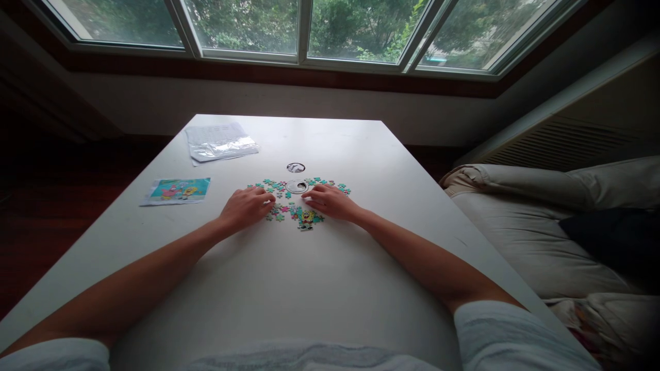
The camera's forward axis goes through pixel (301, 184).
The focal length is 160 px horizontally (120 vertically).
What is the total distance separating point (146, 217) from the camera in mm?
388

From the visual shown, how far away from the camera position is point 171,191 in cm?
44.2

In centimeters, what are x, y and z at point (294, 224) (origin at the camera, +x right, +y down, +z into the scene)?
(-1.6, 12.7, 38.5)

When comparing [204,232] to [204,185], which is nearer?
[204,232]

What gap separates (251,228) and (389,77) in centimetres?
165.2

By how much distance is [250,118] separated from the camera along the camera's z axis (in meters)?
0.766

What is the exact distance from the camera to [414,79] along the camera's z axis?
1229 mm

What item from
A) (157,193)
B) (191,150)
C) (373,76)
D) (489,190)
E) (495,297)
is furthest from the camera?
(373,76)

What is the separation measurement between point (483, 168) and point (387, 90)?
3.543 feet

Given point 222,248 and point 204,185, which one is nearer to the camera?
point 222,248

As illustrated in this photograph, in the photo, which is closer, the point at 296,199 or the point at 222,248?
the point at 222,248

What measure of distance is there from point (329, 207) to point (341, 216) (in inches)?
1.49

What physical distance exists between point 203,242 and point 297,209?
214 millimetres

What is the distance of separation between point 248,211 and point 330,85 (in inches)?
60.00

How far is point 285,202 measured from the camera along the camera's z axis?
1.406 ft

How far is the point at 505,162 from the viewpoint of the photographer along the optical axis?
157.6 cm

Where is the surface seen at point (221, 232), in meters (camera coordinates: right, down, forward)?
(-0.145, 0.115, 0.293)

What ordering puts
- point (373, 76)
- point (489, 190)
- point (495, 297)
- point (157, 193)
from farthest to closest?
point (373, 76) → point (489, 190) → point (157, 193) → point (495, 297)

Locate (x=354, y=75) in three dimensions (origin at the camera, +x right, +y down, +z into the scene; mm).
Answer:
(392, -1070, 1187)

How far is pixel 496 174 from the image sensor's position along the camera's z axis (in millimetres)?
991

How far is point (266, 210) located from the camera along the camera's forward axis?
0.365 metres

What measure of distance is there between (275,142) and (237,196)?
37.8 cm

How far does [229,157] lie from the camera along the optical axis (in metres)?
0.549
